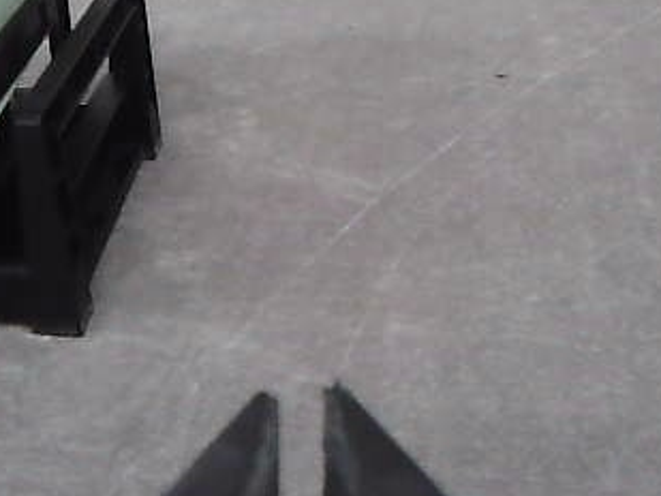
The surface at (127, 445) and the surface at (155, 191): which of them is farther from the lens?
the surface at (155, 191)

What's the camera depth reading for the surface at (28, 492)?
25.5 cm

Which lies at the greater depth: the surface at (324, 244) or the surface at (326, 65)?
the surface at (326, 65)

